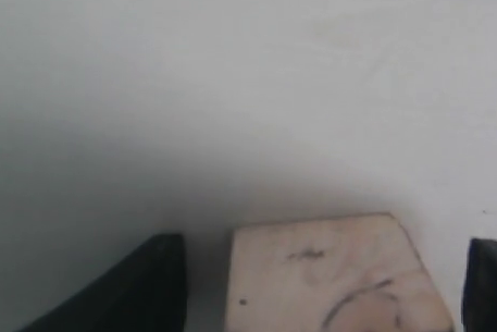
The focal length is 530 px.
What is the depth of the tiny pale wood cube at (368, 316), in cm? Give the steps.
Real size ≈ 3.9 cm
Opposite edges: (226, 316), (450, 316)
Size in pixels = 450 − 226 = 224 px
Distance = focal length × real size ÷ size in pixels = 530 × 3.9 ÷ 224 = 9.2 cm
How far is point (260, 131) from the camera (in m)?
0.115
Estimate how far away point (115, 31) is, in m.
0.104
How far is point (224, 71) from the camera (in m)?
0.110
